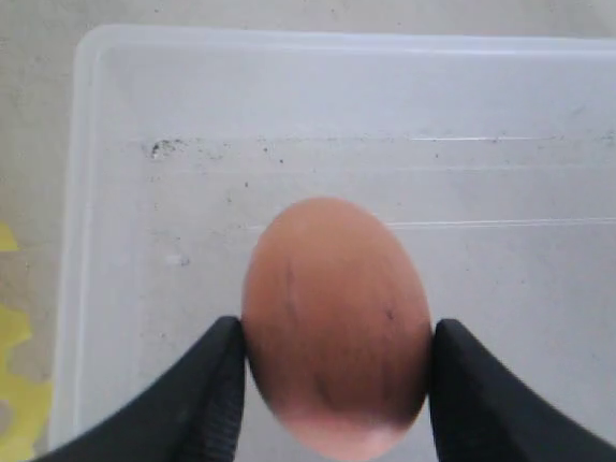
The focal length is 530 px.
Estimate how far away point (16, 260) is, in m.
0.180
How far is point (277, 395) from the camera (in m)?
0.106
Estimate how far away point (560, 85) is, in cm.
24.3
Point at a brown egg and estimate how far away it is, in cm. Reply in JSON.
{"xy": [337, 327], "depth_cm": 10.0}
